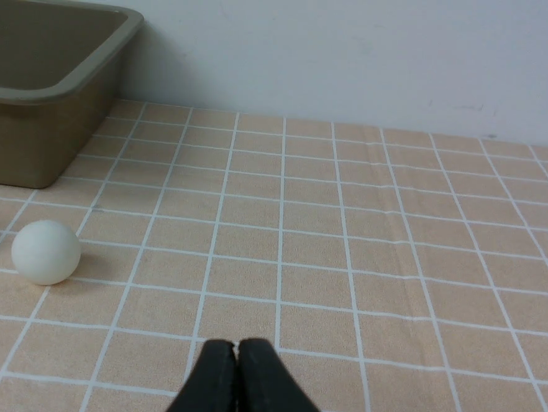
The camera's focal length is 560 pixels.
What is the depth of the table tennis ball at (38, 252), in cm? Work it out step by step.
Physical size ≈ 3.9 cm
Edge pixels: (11, 252), (80, 252)
Size in the image = 80 - 11 = 69 px
Depth = focal length · physical size / size in the image = 560 · 3.9 / 69 = 31.7 cm
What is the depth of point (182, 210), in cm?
43.0
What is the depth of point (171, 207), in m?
0.432
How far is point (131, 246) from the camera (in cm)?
38.9
